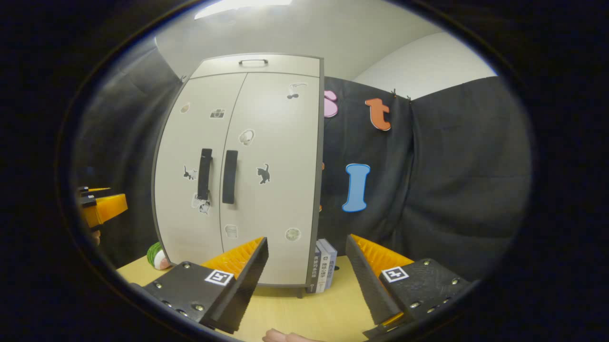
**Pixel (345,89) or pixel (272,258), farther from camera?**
pixel (345,89)

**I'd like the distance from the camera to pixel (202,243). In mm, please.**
about 391 millimetres

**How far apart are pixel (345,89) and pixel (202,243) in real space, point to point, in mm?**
about 1237 millimetres

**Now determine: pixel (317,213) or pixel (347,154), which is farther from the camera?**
pixel (347,154)

